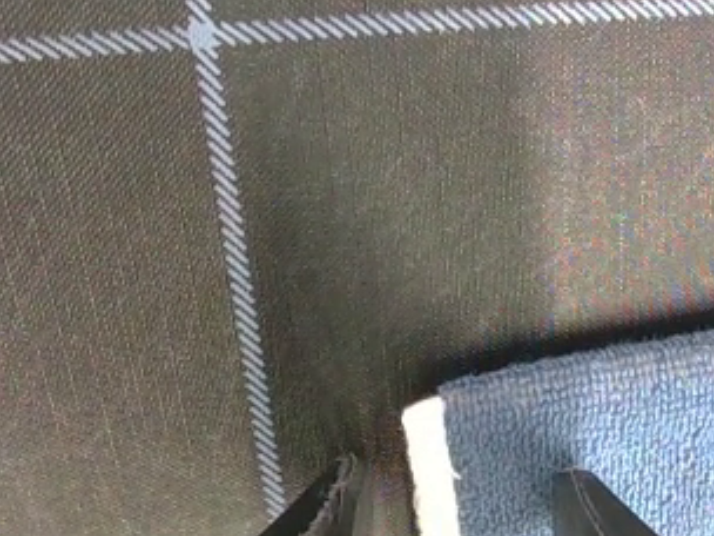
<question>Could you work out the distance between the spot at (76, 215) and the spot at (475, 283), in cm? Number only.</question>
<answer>5.8</answer>
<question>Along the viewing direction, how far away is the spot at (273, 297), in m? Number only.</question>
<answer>0.141</answer>
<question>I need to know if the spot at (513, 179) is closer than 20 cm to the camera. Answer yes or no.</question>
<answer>yes</answer>
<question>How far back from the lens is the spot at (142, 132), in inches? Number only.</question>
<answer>5.2</answer>
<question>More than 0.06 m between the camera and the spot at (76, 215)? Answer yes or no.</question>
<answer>yes</answer>
